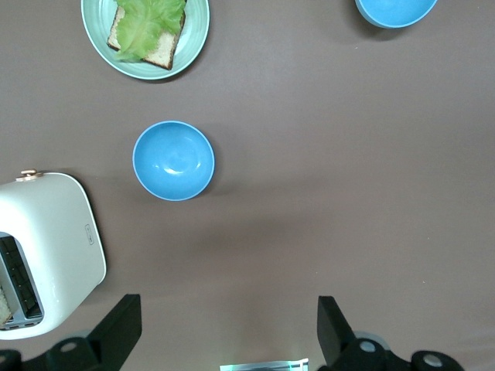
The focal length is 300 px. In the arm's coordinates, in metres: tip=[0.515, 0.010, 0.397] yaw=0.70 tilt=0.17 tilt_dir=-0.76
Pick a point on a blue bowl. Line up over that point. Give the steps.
Blue bowl: at (172, 154)
Going straight down, the gripper lands at: (239, 166)
Offset right in the picture ≈ -0.119 m
Offset up in the picture ≈ 0.026 m
Picture right, in the arm's axes = (cos(yaw), sin(yaw)) = (cos(0.70), sin(0.70)) = (0.765, 0.644)
Picture up, in the arm's axes = (-sin(yaw), cos(yaw)) = (-0.644, 0.765)
Move = offset right × picture right + offset up × picture up = -0.119 × (0.765, 0.644) + 0.026 × (-0.644, 0.765) = (-0.108, -0.057) m
Target = tip + move = (0.515, 0.010) + (-0.108, -0.057) = (0.407, -0.047) m
Distance to move = √((-0.108)² + (-0.057)²) = 0.122 m
Lined up before the move (within 0.02 m)? 0.122 ≥ 0.02, so no
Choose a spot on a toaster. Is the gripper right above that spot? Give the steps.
Toaster: at (52, 258)
Going straight down, the gripper lands at: (239, 166)
Offset right in the picture ≈ -0.268 m
Offset up in the picture ≈ -0.097 m
Picture right, in the arm's axes = (cos(yaw), sin(yaw)) = (cos(0.70), sin(0.70)) = (0.765, 0.644)
Picture up, in the arm's axes = (-sin(yaw), cos(yaw)) = (-0.644, 0.765)
Move = offset right × picture right + offset up × picture up = -0.268 × (0.765, 0.644) + (-0.097) × (-0.644, 0.765) = (-0.143, -0.247) m
Target = tip + move = (0.515, 0.010) + (-0.143, -0.247) = (0.372, -0.237) m
Distance to move = √((-0.143)² + (-0.247)²) = 0.285 m
Lined up (within 0.02 m)? 0.285 ≥ 0.02, so no
